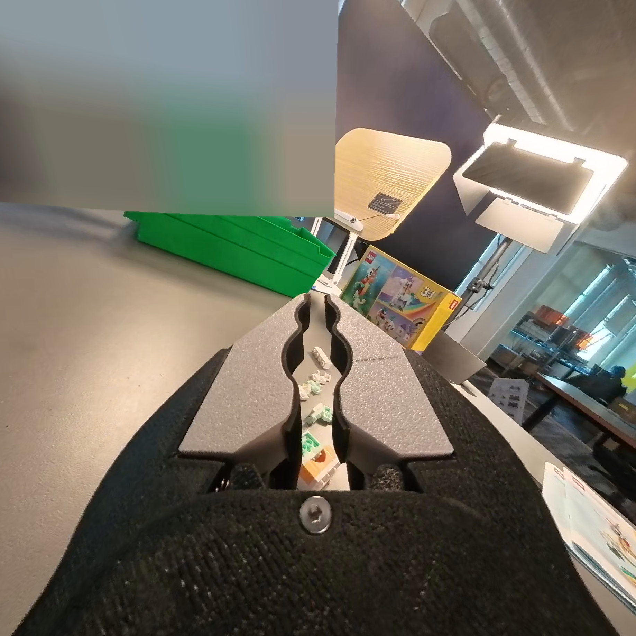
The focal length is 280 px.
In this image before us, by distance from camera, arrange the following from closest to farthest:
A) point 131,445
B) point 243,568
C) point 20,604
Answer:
point 243,568 → point 131,445 → point 20,604

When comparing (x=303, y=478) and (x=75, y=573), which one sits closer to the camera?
(x=75, y=573)

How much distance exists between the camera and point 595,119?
2750 millimetres

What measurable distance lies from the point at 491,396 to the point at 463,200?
210.7 centimetres

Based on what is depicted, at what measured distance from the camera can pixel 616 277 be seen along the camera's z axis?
489.2 cm

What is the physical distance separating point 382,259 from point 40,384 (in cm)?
46.3

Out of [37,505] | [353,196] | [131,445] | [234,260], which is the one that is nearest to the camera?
[131,445]

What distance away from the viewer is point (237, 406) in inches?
2.96

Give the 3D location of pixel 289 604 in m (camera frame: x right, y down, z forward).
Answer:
(-0.004, 0.042, 0.040)

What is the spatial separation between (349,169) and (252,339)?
0.700m

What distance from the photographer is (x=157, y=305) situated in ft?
0.899

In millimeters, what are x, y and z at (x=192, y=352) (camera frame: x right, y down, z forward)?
(-107, 29, 238)

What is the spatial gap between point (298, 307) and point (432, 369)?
0.059m

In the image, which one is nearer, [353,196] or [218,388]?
[218,388]

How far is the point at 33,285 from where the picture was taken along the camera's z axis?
0.216m

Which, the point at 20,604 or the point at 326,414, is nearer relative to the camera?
the point at 20,604

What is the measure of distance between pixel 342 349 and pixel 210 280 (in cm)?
33.8

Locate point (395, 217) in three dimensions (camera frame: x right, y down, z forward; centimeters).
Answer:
(15.3, -19.9, 54.8)

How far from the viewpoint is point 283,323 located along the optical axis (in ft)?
0.359

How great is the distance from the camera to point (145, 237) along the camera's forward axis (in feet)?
1.246

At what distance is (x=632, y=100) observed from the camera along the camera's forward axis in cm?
254.4

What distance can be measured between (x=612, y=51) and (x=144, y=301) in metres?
3.927

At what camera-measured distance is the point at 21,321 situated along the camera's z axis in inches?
7.16
